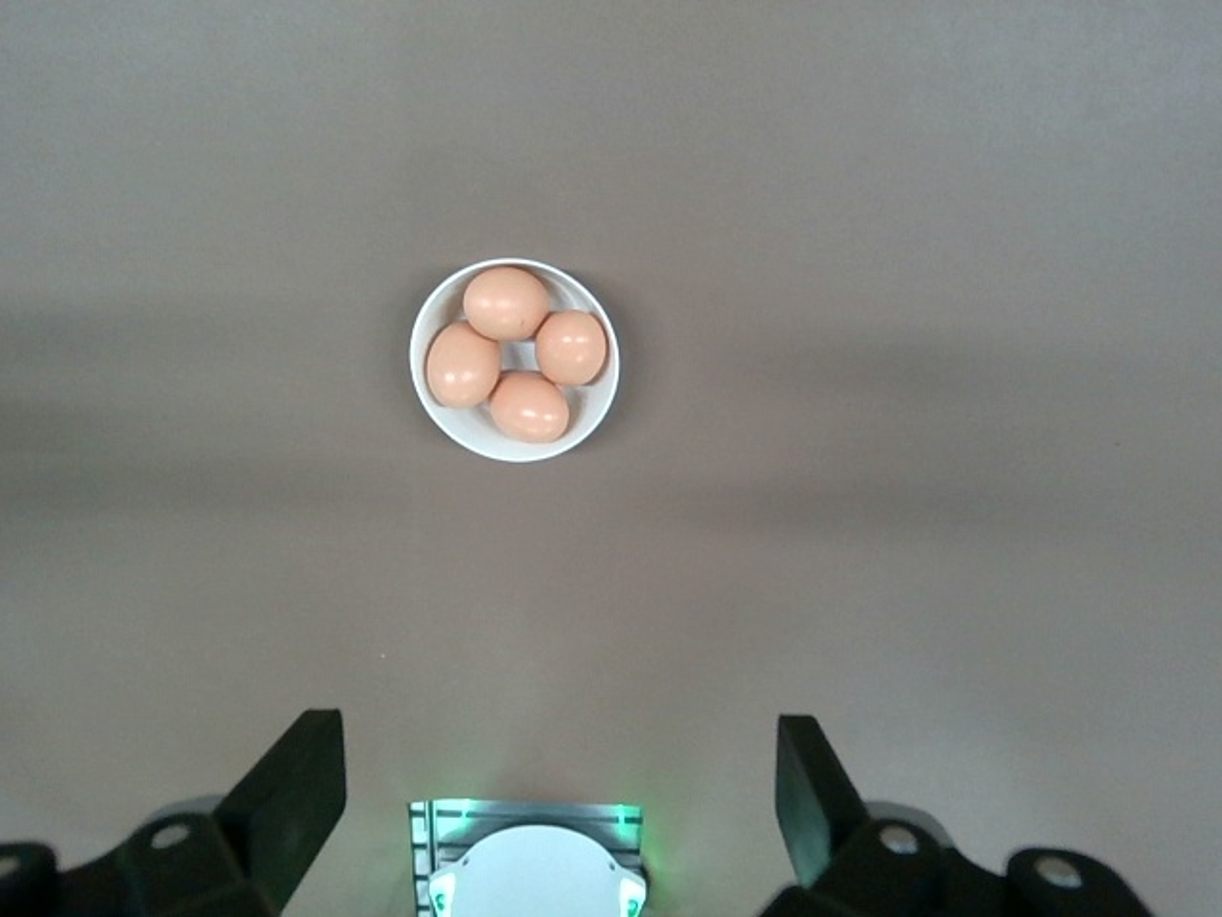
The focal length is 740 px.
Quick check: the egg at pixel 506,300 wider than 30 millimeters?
Yes.
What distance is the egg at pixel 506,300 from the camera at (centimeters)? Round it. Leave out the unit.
41
